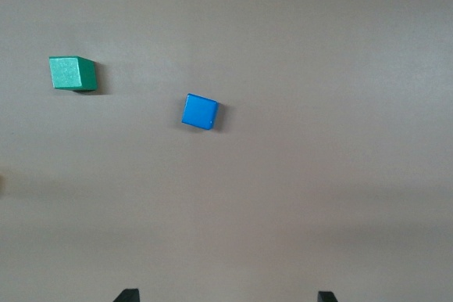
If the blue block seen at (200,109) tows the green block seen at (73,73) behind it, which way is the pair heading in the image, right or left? right
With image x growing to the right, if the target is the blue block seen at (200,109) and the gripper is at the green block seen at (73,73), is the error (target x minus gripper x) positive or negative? positive
